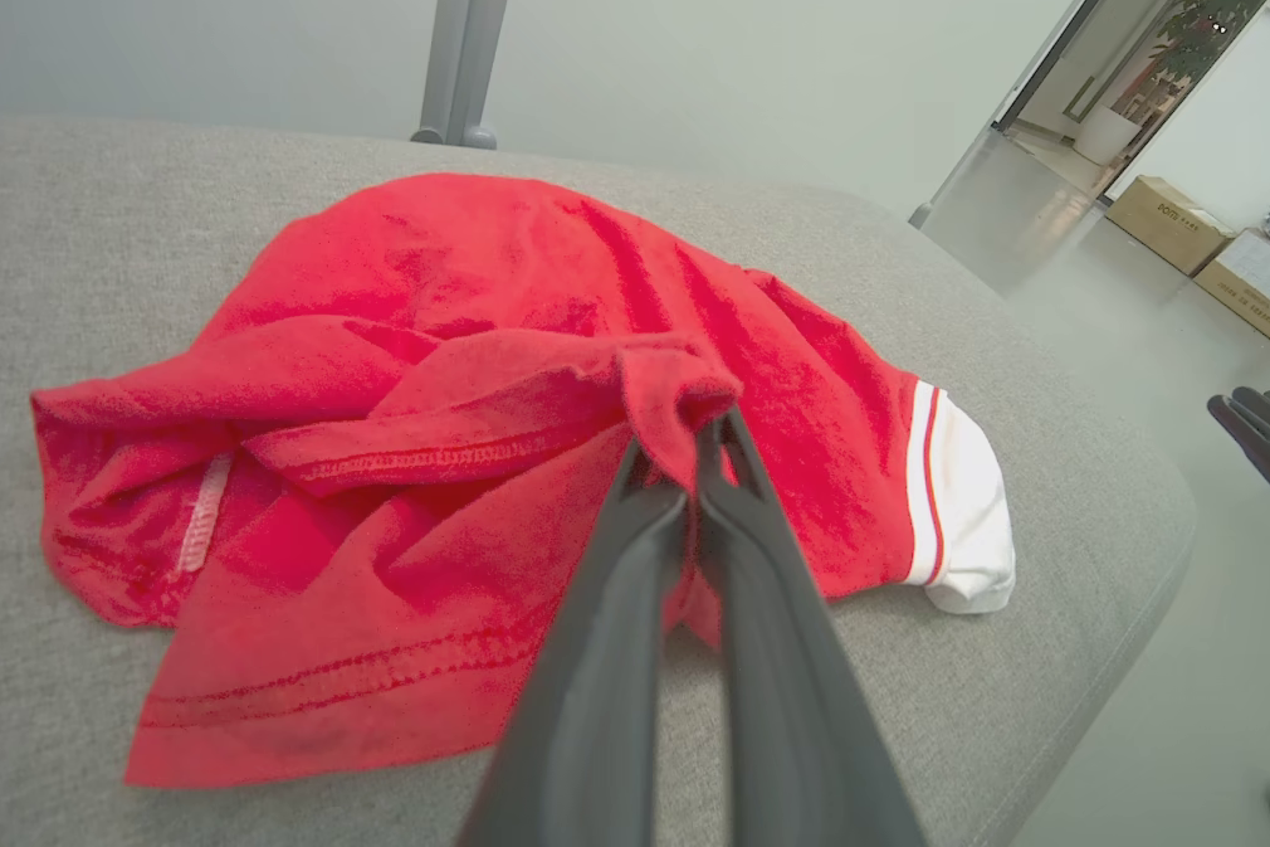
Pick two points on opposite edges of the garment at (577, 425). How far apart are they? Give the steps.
Physical size ≈ 30.1 cm
Opposite edges: (51, 567), (870, 347)
Size in pixels = √((870 − 51)² + (567 − 347)²) = 848 px
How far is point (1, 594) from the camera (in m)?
0.145
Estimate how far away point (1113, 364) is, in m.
1.720
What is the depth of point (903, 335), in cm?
46.7
